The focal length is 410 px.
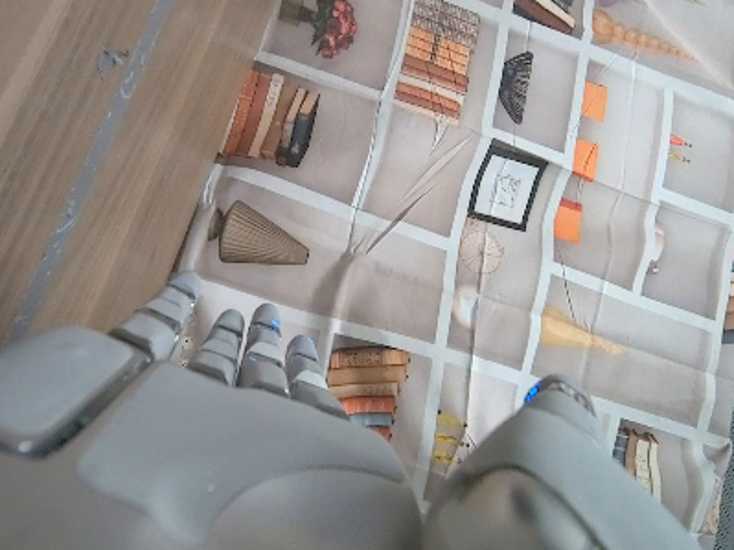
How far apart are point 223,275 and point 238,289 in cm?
2.5

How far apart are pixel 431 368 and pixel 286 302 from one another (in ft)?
0.684

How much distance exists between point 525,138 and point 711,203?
1.084ft

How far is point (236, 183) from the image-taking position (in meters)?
0.519

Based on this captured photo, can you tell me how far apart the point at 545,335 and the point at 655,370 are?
19.1 cm

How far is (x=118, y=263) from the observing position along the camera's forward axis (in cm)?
31.4

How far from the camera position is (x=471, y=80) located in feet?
2.142

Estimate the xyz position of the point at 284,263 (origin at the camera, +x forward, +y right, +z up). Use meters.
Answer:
(0.536, -0.113, 0.013)

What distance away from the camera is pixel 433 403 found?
21.45 inches

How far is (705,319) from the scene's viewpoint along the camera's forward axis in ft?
2.331

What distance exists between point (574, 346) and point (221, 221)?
52.5 centimetres

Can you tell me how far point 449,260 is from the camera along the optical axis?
603mm

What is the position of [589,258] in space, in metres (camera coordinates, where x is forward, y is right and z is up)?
(0.666, 0.324, 0.021)

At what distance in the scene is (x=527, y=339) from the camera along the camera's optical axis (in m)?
0.609

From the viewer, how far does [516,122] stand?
66.3 cm

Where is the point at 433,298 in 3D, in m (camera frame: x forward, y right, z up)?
(0.580, 0.086, -0.032)

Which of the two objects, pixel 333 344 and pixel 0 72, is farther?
pixel 333 344

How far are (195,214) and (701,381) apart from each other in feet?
2.551

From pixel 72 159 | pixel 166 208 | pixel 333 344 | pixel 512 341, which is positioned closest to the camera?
pixel 72 159

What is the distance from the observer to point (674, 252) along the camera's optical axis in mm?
712

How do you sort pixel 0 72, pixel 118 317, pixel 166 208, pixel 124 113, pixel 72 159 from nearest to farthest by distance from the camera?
pixel 0 72 → pixel 72 159 → pixel 124 113 → pixel 118 317 → pixel 166 208

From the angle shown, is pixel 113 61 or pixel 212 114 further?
pixel 212 114

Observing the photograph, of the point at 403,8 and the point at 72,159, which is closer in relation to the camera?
the point at 72,159
